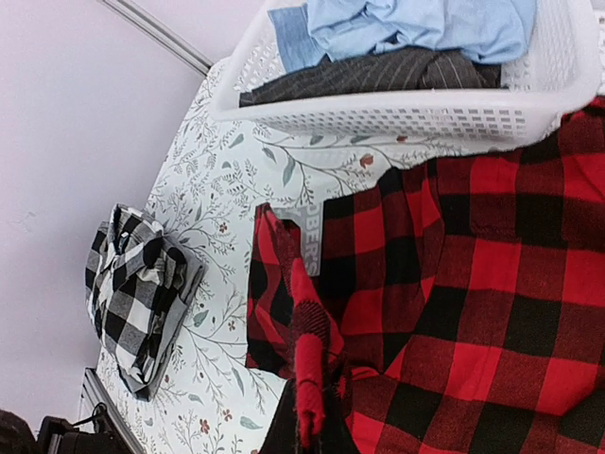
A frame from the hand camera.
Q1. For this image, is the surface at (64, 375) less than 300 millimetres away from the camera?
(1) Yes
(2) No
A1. (2)

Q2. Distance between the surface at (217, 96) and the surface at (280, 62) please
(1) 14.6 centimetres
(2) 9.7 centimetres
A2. (2)

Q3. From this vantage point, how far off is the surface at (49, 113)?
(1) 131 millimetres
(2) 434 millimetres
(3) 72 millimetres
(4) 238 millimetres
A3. (2)

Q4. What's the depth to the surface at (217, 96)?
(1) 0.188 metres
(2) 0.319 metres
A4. (2)

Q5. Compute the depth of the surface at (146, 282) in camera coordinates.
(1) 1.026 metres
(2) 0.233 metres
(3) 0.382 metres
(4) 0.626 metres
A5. (3)

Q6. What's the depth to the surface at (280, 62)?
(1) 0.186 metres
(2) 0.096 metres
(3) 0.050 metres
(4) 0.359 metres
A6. (4)

